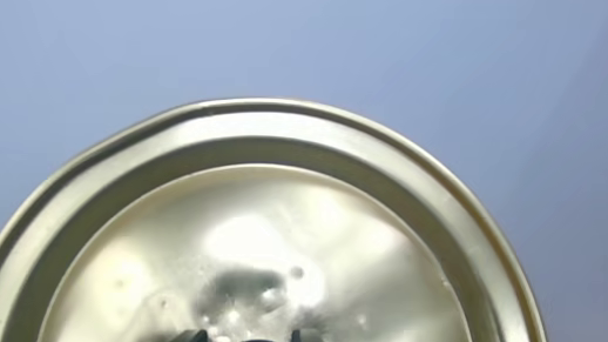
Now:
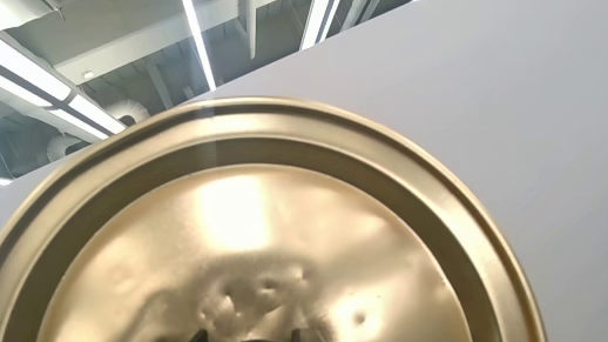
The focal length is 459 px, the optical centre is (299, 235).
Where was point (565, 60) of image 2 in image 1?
out of view
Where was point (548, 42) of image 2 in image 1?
out of view
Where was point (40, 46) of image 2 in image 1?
out of view
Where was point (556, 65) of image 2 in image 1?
out of view
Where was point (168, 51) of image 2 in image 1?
out of view
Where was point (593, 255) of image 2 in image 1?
[467, 4]
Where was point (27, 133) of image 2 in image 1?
out of view
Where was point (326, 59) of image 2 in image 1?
out of view
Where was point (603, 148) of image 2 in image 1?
out of view
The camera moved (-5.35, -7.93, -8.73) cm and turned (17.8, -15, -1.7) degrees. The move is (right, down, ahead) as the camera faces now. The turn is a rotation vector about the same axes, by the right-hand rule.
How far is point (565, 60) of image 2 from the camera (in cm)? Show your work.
Same point in image 1: out of view, so can't triangulate
Depth ≈ 42.4 cm
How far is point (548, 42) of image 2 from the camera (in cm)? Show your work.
Same point in image 1: out of view, so can't triangulate
Depth ≈ 42.5 cm
